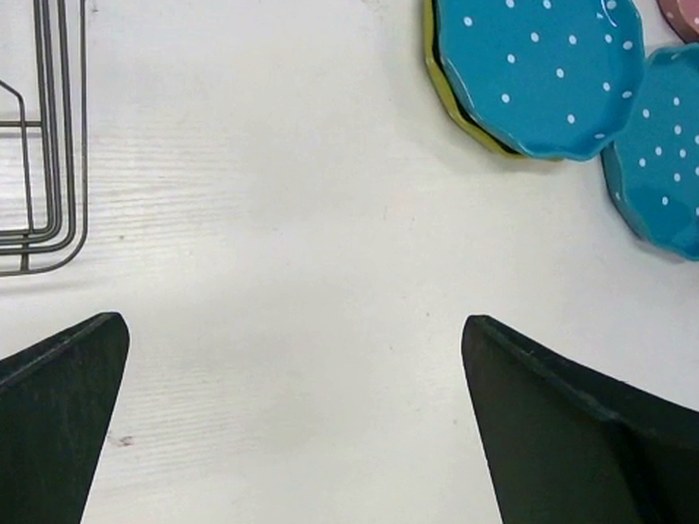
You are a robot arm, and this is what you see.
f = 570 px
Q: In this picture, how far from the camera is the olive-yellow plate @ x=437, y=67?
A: ~16.6 in
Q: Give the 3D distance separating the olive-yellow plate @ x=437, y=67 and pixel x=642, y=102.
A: ~8.6 in
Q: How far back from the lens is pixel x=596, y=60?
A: ~18.6 in
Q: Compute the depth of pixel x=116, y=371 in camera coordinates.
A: ~5.6 in
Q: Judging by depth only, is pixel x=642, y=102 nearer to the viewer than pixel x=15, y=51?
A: No
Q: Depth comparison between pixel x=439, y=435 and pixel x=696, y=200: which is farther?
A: Pixel x=696, y=200
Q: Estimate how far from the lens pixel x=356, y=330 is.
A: ~16.5 in
